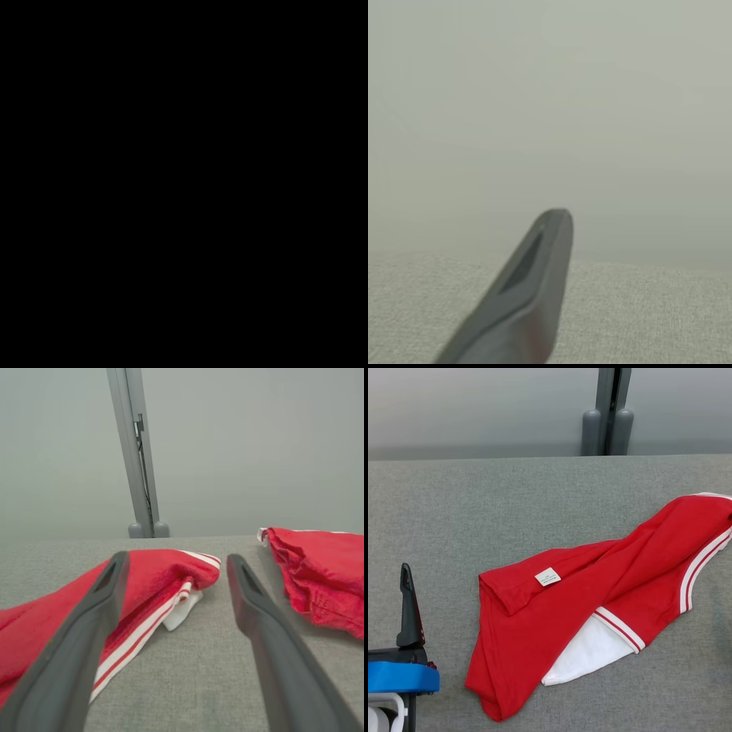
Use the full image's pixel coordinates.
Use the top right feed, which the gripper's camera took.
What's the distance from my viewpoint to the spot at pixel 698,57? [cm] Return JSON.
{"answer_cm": 59.6}
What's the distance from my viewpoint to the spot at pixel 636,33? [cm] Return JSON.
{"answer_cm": 60.8}
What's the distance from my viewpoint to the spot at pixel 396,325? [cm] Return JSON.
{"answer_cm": 36.2}
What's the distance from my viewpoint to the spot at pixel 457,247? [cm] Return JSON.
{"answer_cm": 78.5}
